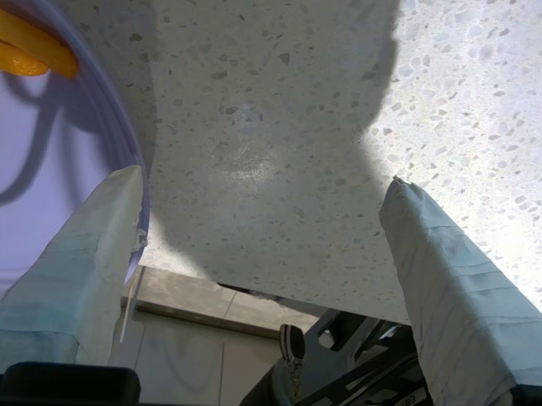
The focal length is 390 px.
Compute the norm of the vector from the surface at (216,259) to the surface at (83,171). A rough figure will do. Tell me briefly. ~8 centimetres
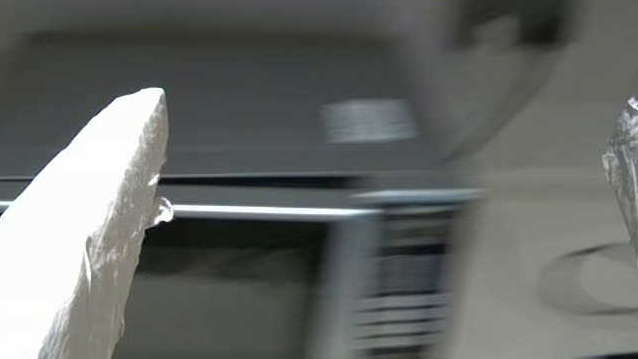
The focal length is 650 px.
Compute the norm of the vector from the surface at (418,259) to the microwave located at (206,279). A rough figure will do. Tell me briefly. ~19 centimetres
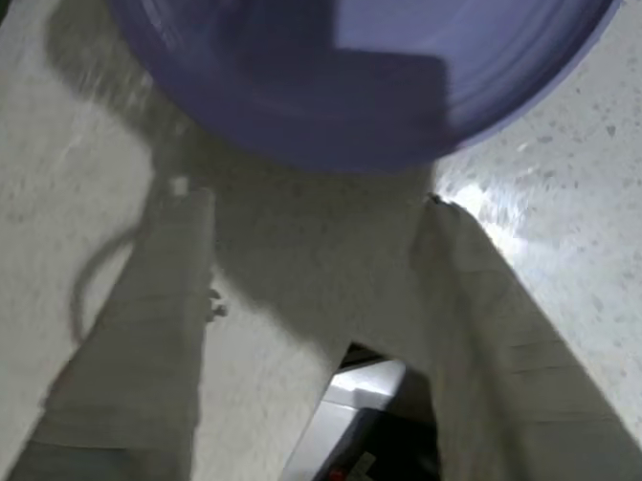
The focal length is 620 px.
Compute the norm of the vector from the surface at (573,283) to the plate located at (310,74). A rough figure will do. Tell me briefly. ~14 centimetres
